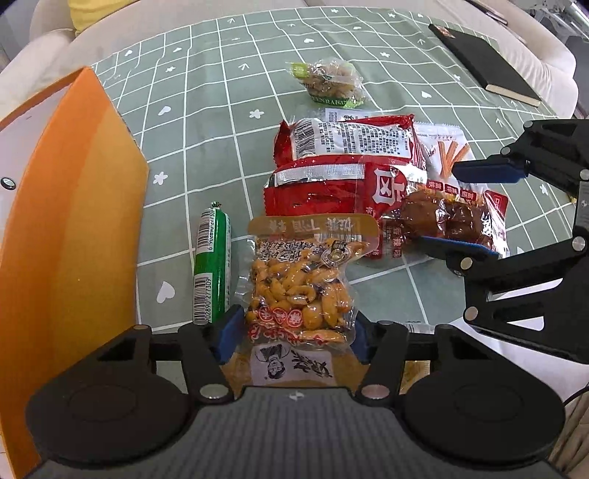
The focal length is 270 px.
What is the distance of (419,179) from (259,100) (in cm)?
17.0

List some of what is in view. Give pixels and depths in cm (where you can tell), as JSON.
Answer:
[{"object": "green sausage stick", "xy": [214, 265], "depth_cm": 15.6}, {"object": "clear peanut packet", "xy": [298, 284]}, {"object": "green checked tablecloth", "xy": [206, 121], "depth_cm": 23.3}]

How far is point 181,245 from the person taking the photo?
18.5 centimetres

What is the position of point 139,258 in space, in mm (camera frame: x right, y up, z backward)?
(-116, -9, -182)

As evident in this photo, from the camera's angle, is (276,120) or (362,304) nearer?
(362,304)

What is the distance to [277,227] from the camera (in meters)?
0.156

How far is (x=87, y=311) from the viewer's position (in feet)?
0.373

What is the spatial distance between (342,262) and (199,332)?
0.079m

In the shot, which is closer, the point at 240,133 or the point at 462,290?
the point at 462,290

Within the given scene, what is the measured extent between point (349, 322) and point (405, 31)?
470 mm

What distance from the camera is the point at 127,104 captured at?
0.257 metres

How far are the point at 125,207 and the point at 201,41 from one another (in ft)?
1.049

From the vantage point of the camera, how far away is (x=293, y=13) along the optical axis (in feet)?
1.153

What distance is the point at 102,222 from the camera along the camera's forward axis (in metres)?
0.138

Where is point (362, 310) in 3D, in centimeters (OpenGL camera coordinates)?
(4.2, -4.0, -16.8)

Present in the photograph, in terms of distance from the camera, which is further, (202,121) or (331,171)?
(202,121)

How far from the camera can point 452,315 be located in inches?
6.49

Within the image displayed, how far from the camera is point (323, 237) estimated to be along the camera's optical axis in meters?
0.145
